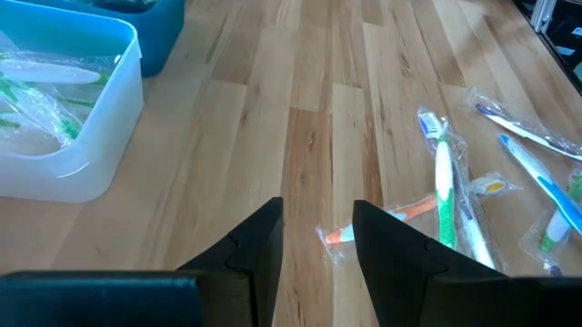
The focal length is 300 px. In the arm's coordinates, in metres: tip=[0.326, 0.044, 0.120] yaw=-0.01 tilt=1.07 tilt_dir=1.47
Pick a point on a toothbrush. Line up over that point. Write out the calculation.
Toothbrush: at (538, 172)
Spot straight below the gripper: (281, 306)
Offset right in the picture ≈ 0.254 m
Offset up in the picture ≈ 0.132 m
Picture right, in the arm's axes = (cos(yaw), sin(yaw)) = (cos(-0.01), sin(-0.01)) = (1.000, -0.010)
Picture up, in the arm's axes = (-sin(yaw), cos(yaw)) = (0.010, 1.000)
Move = offset right · picture right + offset up · picture up = 0.254 · (1.000, -0.010) + 0.132 · (0.010, 1.000) = (0.255, 0.129) m
Target = tip + move = (0.326, 0.044) + (0.255, 0.129) = (0.581, 0.173) m
Distance to move = √(0.255² + 0.129²) = 0.286 m
Lined up before the move (within 0.02 m)? 0.286 ≥ 0.02, so no
